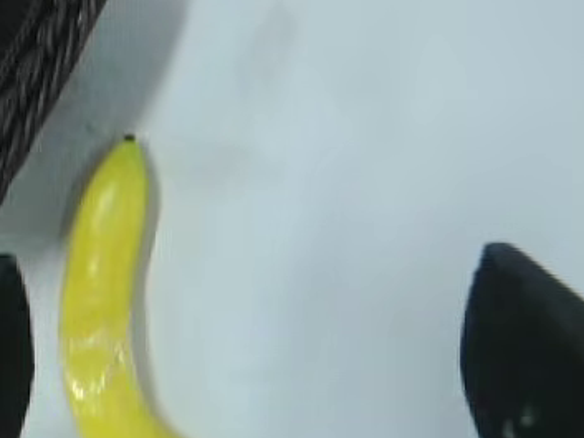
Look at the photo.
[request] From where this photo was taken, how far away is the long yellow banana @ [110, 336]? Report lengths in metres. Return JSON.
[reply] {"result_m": 0.375}
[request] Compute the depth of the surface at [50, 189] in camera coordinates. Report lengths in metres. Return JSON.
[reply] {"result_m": 0.395}
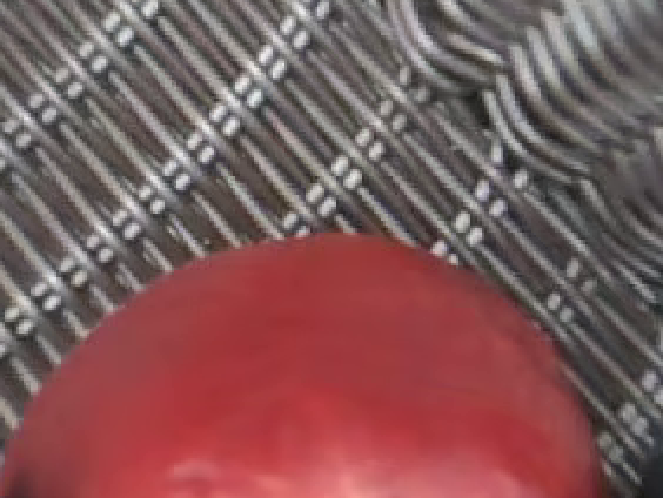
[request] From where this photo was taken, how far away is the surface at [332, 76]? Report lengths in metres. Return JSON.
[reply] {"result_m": 0.184}
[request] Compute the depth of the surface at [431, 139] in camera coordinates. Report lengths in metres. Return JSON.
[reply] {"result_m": 0.185}
